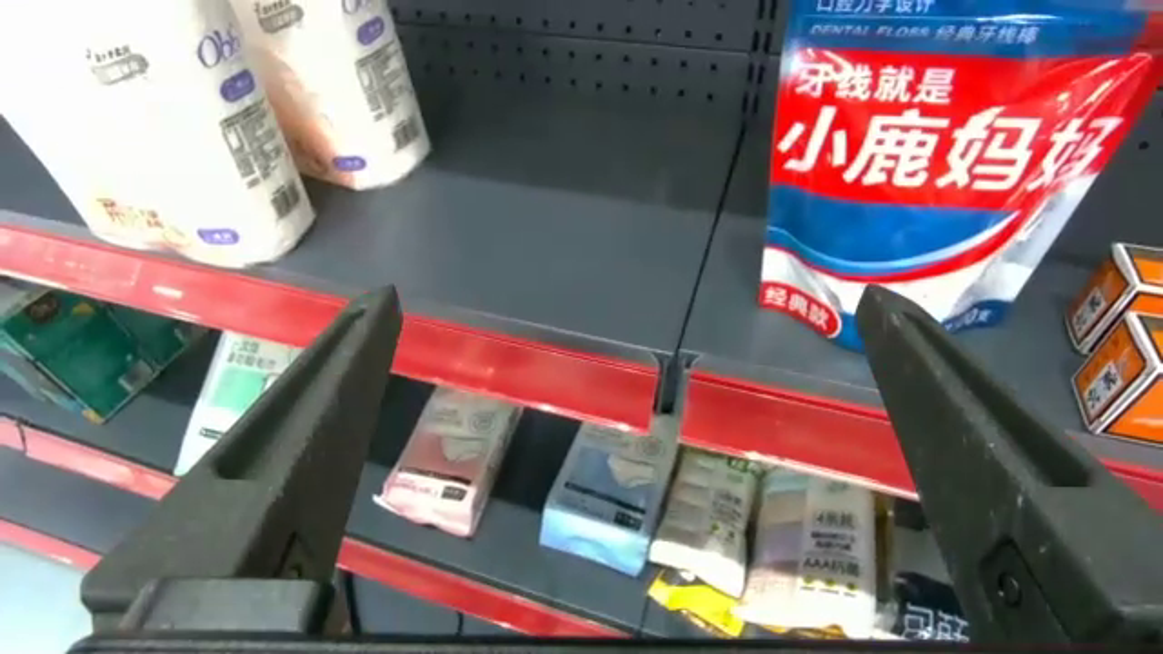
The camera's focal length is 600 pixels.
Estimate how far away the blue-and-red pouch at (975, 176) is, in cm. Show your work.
Physical size ≈ 13.4 cm
Edge pixels: (771, 176), (1096, 176)
Apparent size = 1096 - 771 = 325 px
Depth = focal length * physical size / apparent size = 600 * 13.4 / 325 = 24.7 cm
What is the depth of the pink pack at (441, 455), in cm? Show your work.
Physical size ≈ 11.8 cm
Edge pixels: (407, 442), (494, 475)
Apparent size = sqrt((494 - 407)^2 + (475 - 442)^2) = 93 px
Depth = focal length * physical size / apparent size = 600 * 11.8 / 93 = 76.1 cm
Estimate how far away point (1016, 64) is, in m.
0.226
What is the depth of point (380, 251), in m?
0.379
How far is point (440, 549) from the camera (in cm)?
67.1
